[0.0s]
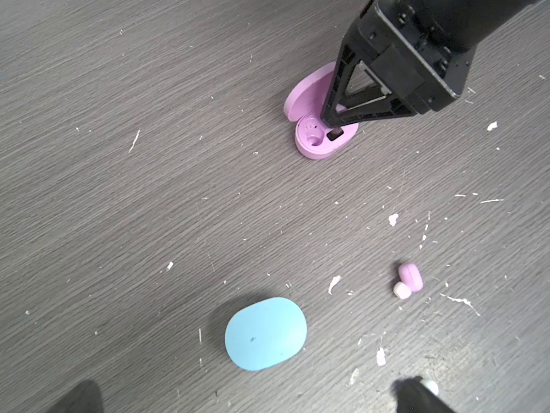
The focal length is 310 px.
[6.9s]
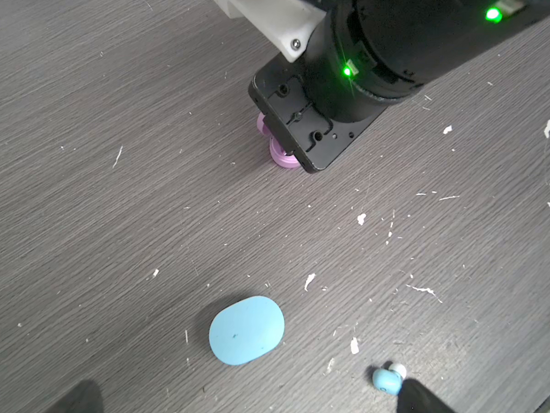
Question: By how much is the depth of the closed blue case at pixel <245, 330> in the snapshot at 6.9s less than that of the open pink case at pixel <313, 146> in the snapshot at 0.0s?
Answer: 4 cm

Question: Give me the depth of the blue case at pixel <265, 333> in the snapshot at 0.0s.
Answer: 21 cm

